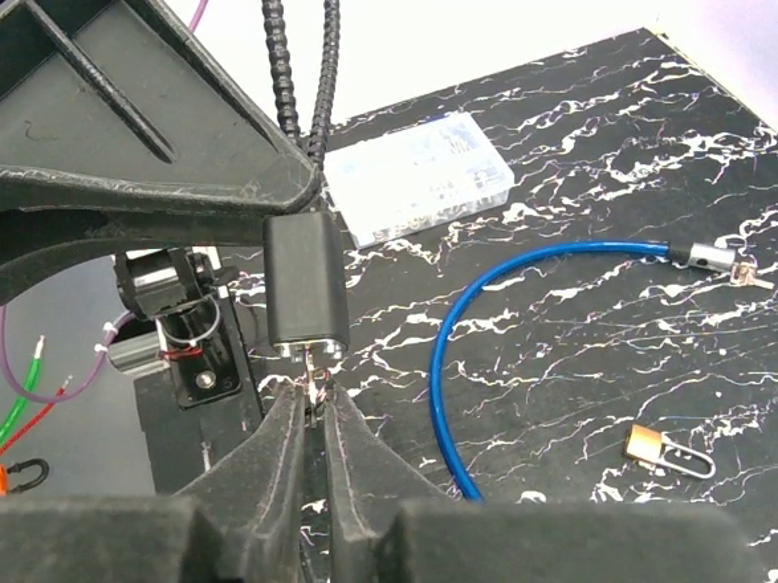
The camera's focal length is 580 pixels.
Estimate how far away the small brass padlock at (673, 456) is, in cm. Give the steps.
True size ≈ 7.7 cm
Edge pixels: (627, 440), (714, 472)
Apparent size = sqrt((714 - 627)^2 + (472 - 440)^2) = 93 px
Depth = focal length * true size / apparent size = 580 * 7.7 / 93 = 48.0 cm
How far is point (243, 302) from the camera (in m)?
0.664
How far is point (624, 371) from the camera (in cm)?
56.0
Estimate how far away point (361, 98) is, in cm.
82.2
